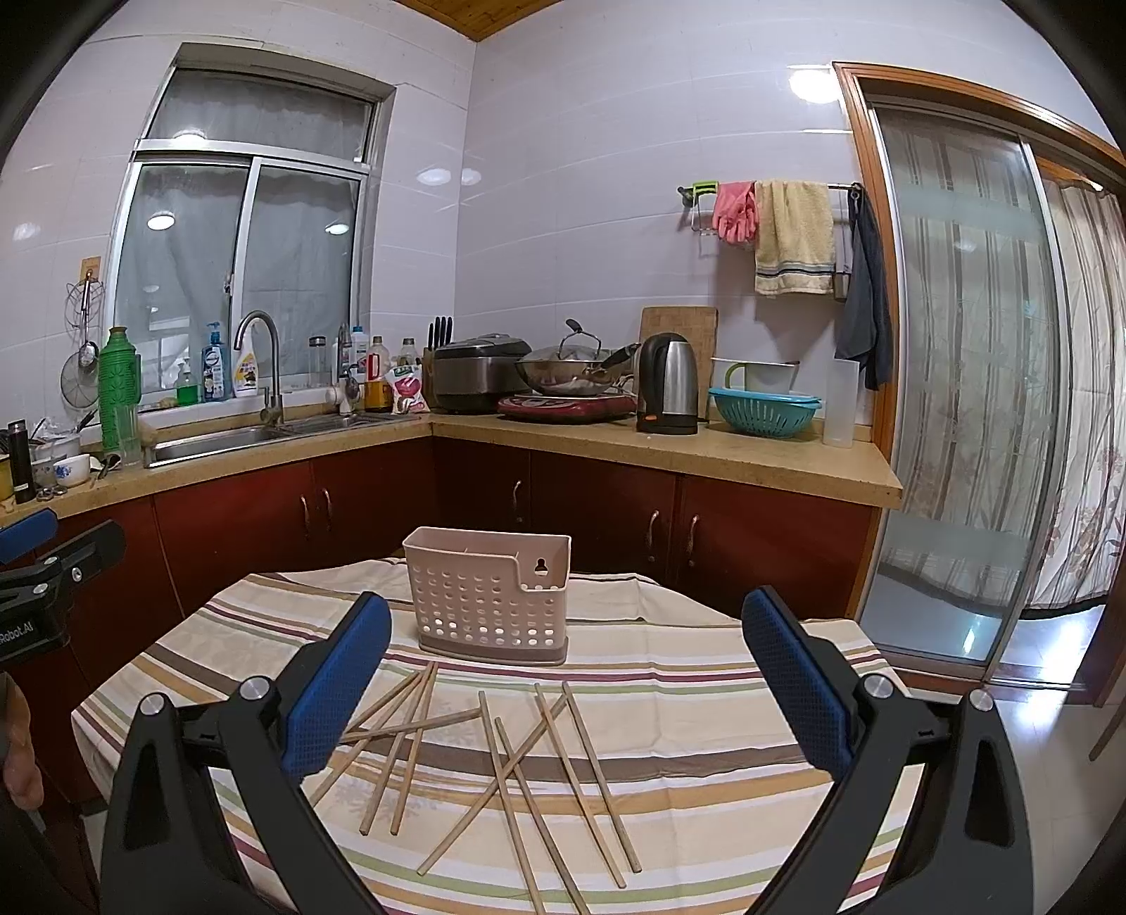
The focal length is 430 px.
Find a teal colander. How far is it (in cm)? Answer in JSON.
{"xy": [748, 411], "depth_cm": 95.2}
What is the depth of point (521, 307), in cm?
161.9
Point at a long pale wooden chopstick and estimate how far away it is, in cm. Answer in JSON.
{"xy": [619, 827], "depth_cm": 25.4}
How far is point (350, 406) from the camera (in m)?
1.37
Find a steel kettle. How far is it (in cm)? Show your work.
Pixel: (666, 360)
Edges: (637, 383), (697, 383)
Size in pixels = 697 − 637 = 60 px
Actual size ≈ 13.7 cm
Depth = focal length × actual size / size in pixels = 430 × 13.7 / 60 = 98.2 cm
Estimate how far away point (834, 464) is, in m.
0.70
